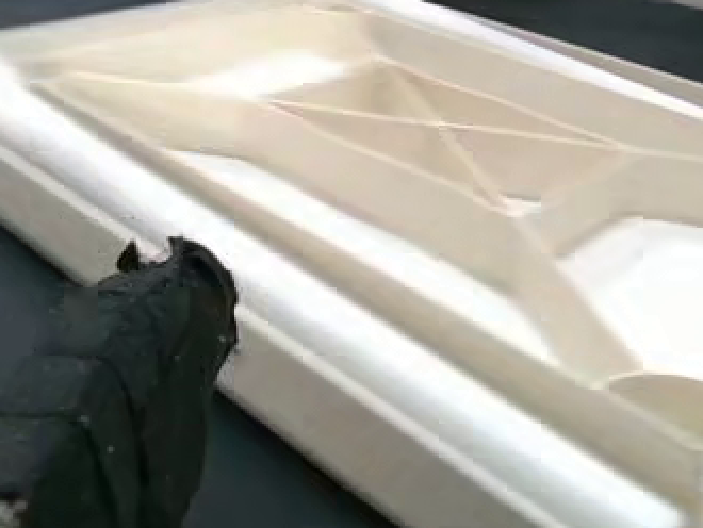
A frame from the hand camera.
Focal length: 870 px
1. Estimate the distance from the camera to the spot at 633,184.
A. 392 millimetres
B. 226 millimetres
A. 392 millimetres
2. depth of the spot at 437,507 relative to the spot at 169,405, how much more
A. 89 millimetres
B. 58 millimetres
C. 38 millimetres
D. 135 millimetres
D. 135 millimetres
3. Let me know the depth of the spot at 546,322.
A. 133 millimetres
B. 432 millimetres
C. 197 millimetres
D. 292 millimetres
D. 292 millimetres
